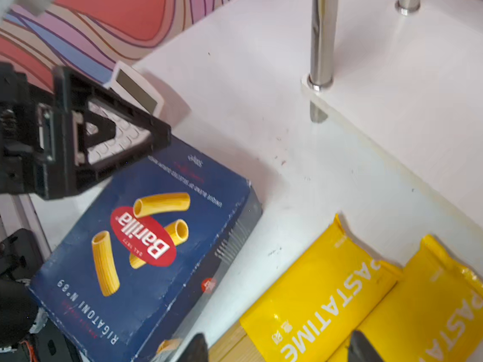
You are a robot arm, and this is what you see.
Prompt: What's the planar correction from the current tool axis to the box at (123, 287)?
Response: 13.6 cm left, then 11.3 cm down.

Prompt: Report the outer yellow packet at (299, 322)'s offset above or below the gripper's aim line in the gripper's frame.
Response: 14.7 cm down.

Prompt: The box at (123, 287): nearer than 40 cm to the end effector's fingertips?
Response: Yes.

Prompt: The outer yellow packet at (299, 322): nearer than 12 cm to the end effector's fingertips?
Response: No.

